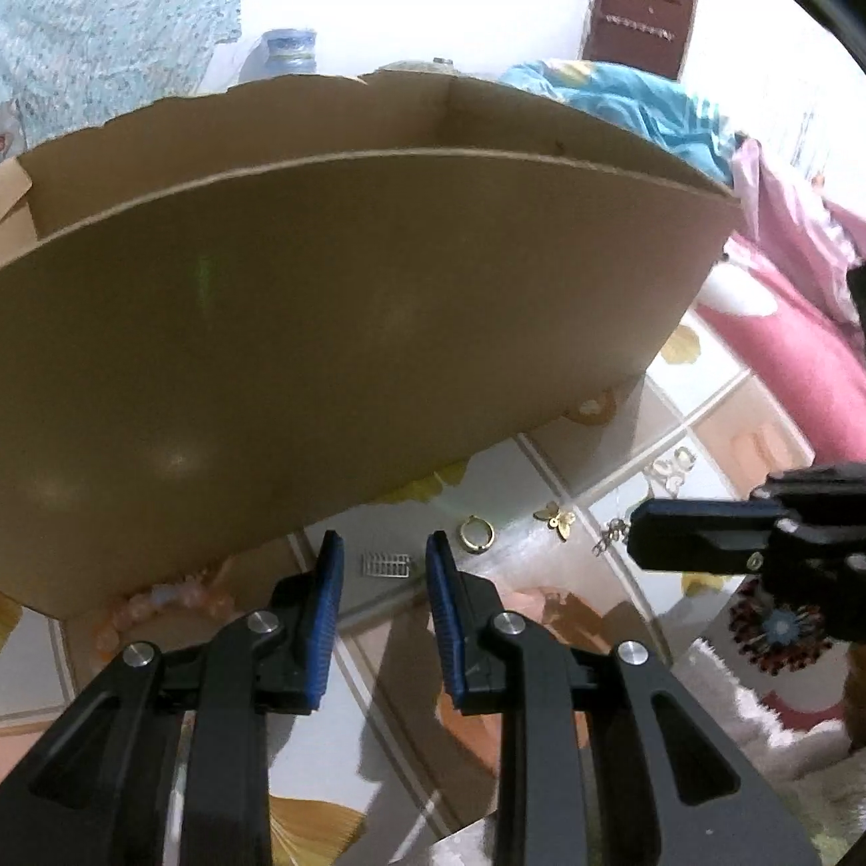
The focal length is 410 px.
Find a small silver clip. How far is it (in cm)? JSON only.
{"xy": [387, 565], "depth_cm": 12.8}
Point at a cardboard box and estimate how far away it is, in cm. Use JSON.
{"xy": [279, 320], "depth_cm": 5.9}
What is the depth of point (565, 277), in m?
0.083
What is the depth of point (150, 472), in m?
0.072
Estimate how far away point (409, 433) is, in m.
0.112
